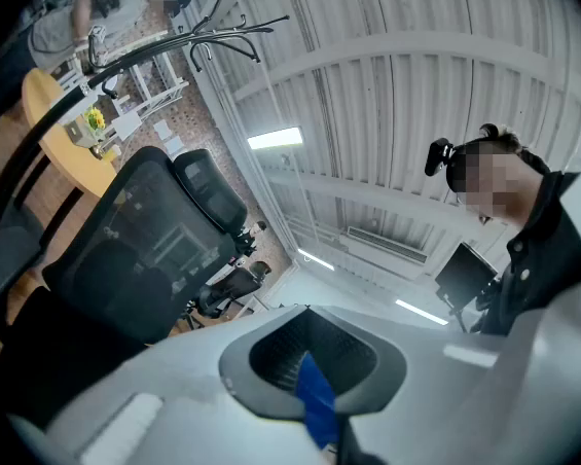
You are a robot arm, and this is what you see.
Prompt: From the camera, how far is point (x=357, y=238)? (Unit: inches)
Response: It's about 99.4 inches away.

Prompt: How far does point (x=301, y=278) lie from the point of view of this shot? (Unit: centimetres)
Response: That's 430.3 centimetres.

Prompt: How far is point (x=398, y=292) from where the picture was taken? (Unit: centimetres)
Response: It's roughly 284.0 centimetres from the lens.

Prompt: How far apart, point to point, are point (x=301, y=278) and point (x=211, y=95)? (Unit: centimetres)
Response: About 458.8 centimetres apart.

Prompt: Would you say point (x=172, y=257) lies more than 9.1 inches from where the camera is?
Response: yes

